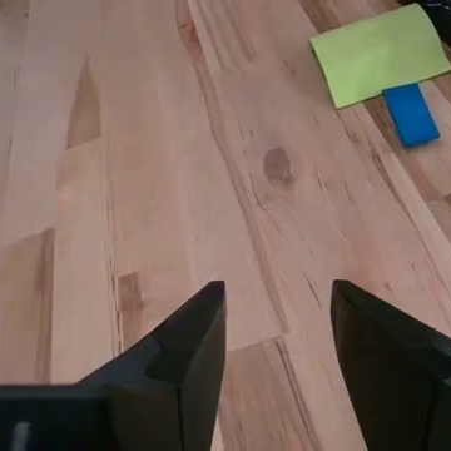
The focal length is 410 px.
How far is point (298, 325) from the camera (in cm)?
19.8
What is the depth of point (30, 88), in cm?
37.1
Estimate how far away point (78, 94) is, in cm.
34.7
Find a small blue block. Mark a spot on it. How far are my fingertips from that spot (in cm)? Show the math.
Where the fingertips would meet: at (283, 297), depth ≈ 10.9 cm
Small blue block: at (417, 130), depth ≈ 22.9 cm
Ahead = object depth − fingertip depth = 22.9 − 10.9 = 12.0 cm
Right of the fingertips ≈ 8.7 cm
Down from the fingertips ≈ -7.3 cm
Straight-line distance = √(ahead² + right² + down²) = √(12.0² + 8.7² + (-7.3)²) = 16.5 cm
